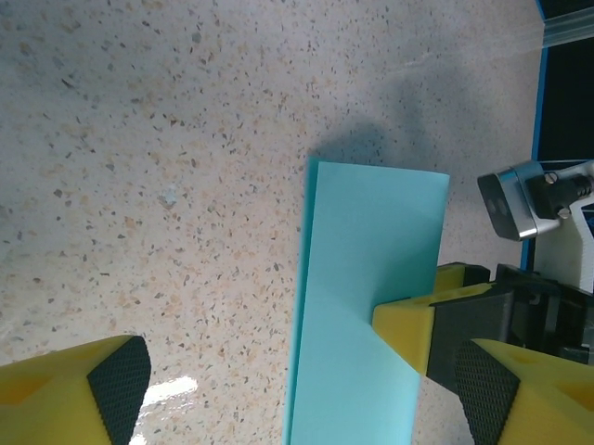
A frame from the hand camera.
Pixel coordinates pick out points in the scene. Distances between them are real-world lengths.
(1) Tell me the distance between point (388,349) and point (573,384). Tell me briefly.
Solution: roughly 15.2cm
(2) Which has more distance from the camera: point (587,117) or point (484,87)? Tell me briefly.
Solution: point (587,117)
(3) For this image, is the camera closer to point (198,343) or not, when compared with point (388,349)?
Solution: Yep
(4) Judging by depth only, is point (56,116) nearer to the viewer than point (573,384)?
Solution: Nope
(5) Find the distance between point (489,381) and the camera. Tell me briefly.
Solution: Close to 7.7cm.
